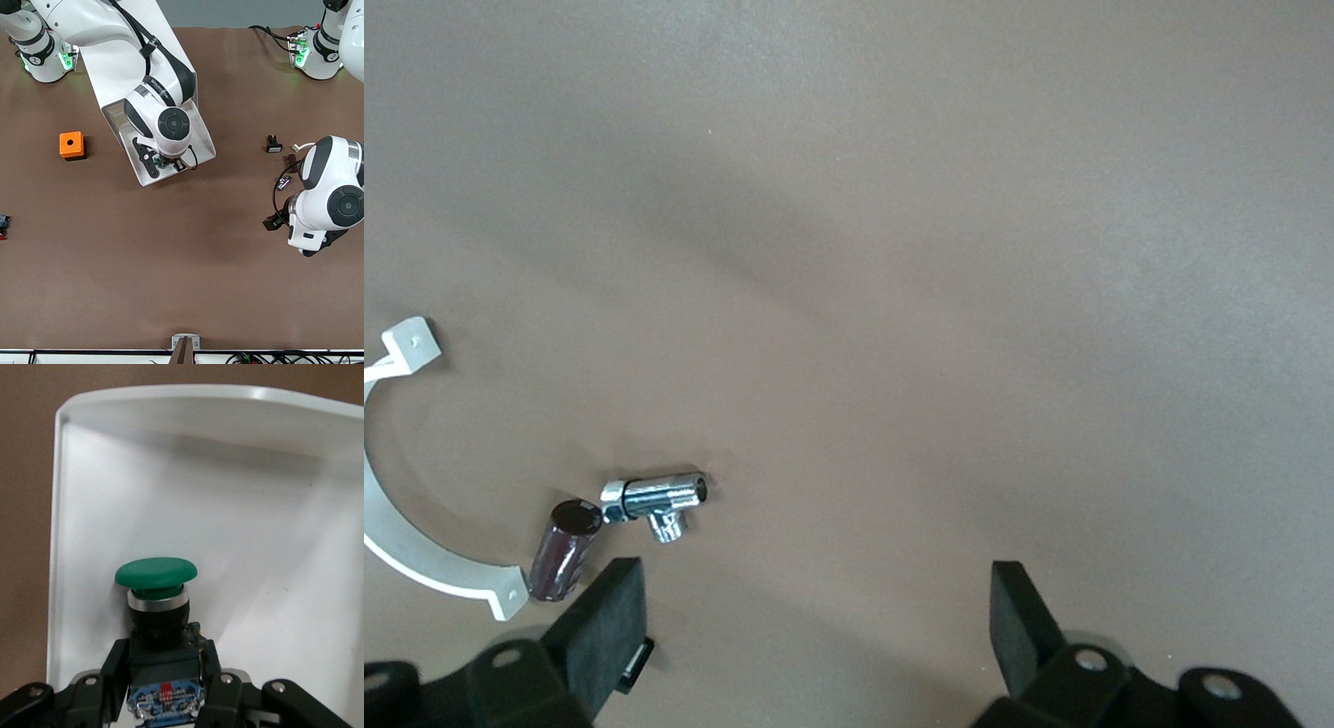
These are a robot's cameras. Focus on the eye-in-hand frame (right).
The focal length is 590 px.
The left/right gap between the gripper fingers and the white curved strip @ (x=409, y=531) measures 286 millimeters to the left.
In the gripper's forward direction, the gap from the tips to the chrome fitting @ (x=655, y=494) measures 170 millimeters.
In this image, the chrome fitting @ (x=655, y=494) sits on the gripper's left.
